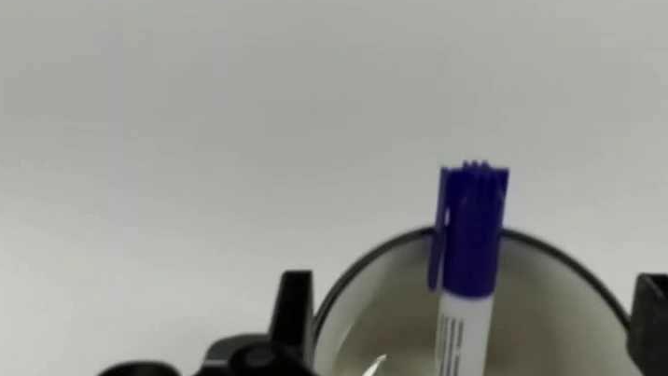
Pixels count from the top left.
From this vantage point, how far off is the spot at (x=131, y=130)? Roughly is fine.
That's 31 centimeters.
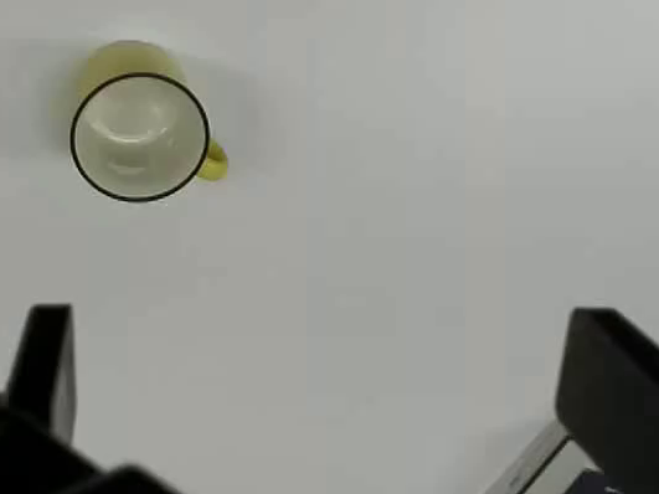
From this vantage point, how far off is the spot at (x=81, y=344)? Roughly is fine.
That's 80 centimeters.
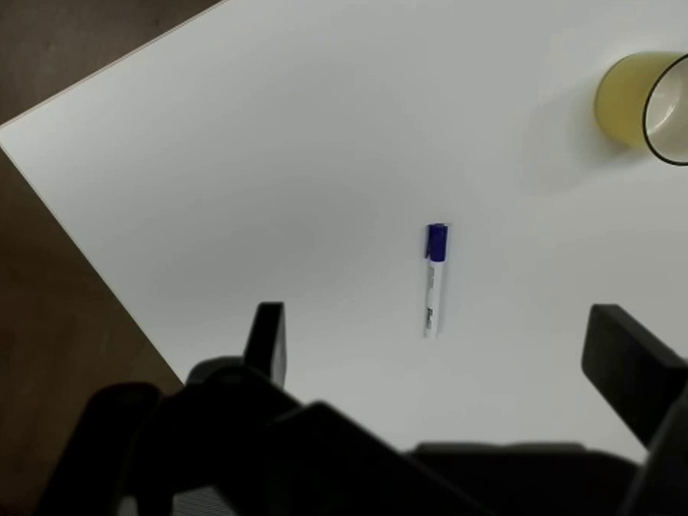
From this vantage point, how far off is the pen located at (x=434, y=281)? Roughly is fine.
That's 61 centimeters.
